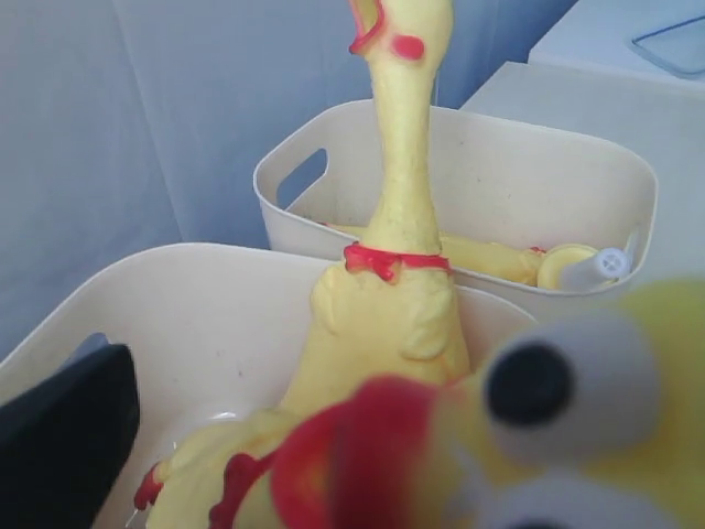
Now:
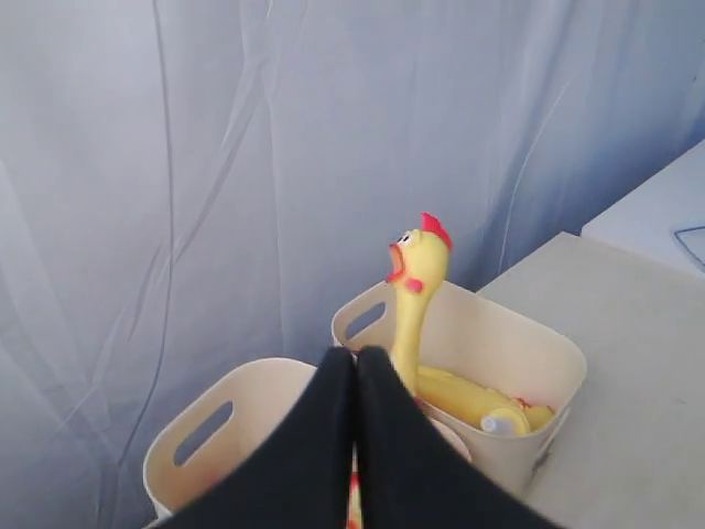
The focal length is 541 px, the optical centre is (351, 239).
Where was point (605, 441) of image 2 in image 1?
[640, 282]
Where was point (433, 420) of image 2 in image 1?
[468, 289]
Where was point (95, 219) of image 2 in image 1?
out of view
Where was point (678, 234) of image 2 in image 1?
[636, 42]
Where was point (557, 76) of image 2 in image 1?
out of view
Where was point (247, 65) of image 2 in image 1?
out of view
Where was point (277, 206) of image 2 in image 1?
[123, 11]
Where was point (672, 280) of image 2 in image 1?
[643, 92]
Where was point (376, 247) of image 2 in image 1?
[291, 91]
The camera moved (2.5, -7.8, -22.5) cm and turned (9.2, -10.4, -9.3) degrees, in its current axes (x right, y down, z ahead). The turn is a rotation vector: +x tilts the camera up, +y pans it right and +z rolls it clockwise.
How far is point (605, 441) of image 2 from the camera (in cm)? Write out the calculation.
In image 1: (640, 282)
Lens distortion: small
With the camera's turn undone = (640, 282) rotated by (-9.2, 10.4, 9.3) degrees = (774, 446)
Disparity in x = 774 - 605 = 169 px
Pixels from centre = 774 - 351 = 423 px
Depth = (focal length * move right - pixels from centre * move ahead) / disparity = (541 * 2.5 - 423 * (-22.5)) / 169 = (1352.5 - (-9517.5)) / 169 = 10870 / 169 = 64.3 cm
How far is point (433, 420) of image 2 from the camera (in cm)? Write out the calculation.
In image 1: (468, 289)
Lens distortion: small
With the camera's turn undone = (468, 289) rotated by (-9.2, 10.4, 9.3) degrees = (563, 413)
Disparity in x = 563 - 433 = 130 px
Pixels from centre = 563 - 351 = 212 px
Depth = (focal length * move right - pixels from centre * move ahead) / disparity = (541 * 2.5 - 212 * (-22.5)) / 130 = (1352.5 - (-4770)) / 130 = 6122.5 / 130 = 47.1 cm
